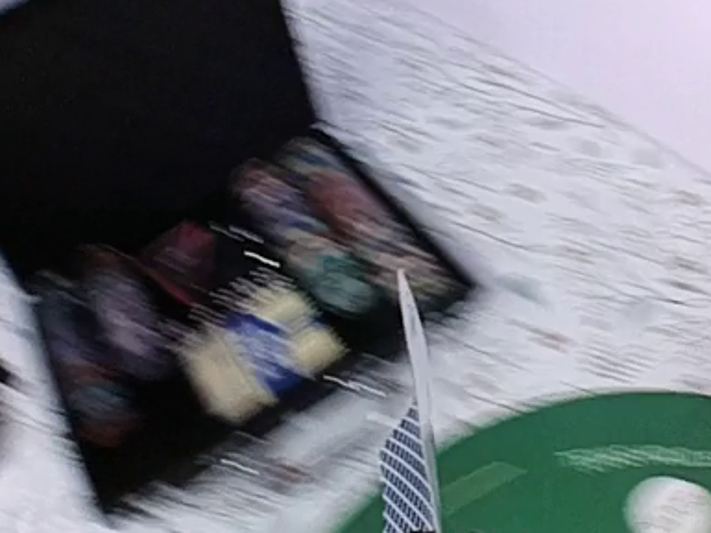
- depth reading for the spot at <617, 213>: 48.4 cm
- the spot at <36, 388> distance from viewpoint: 43.6 cm
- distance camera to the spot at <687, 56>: 44.6 cm
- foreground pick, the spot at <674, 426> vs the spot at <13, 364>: the spot at <674, 426>
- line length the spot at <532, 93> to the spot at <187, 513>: 48.2 cm
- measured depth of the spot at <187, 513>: 37.2 cm
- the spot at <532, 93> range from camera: 58.6 cm
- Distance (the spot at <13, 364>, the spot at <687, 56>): 59.8 cm
